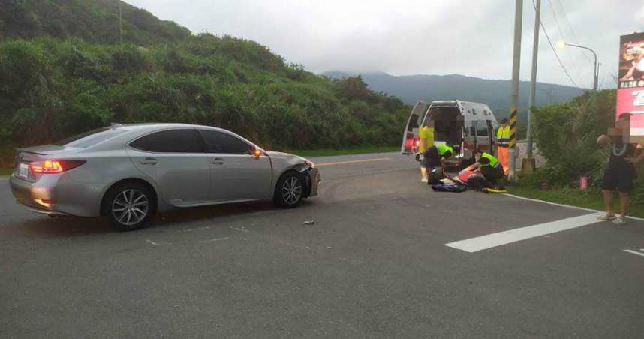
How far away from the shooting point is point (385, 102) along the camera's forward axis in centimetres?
4662

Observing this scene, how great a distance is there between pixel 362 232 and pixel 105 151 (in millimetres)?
3654

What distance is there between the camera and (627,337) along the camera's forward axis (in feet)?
12.0

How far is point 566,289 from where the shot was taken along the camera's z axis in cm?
470

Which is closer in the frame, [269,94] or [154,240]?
[154,240]

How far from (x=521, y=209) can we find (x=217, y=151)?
572 centimetres

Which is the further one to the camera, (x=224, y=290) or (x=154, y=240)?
(x=154, y=240)

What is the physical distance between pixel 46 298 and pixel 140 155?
2.86m

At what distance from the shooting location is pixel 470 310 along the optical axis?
408cm

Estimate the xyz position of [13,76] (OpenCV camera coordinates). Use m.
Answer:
(-11.05, -3.34, 17.33)

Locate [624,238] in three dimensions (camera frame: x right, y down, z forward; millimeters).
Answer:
(4348, 986, 6957)

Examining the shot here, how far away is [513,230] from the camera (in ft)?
23.7

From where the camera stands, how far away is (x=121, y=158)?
6438mm

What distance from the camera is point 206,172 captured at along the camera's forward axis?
285 inches

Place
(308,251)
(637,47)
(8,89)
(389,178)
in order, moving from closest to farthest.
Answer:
1. (308,251)
2. (637,47)
3. (389,178)
4. (8,89)

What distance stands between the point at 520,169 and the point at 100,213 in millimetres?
12354

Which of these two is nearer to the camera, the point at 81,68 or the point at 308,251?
the point at 308,251

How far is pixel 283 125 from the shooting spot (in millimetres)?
28969

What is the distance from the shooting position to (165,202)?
684 cm

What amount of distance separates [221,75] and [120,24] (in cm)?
1114

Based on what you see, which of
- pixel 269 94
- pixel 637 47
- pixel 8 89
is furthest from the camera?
pixel 269 94

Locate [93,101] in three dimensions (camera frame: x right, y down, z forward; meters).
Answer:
(-8.95, -2.66, 18.98)

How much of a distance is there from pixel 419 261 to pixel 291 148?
24.0 m
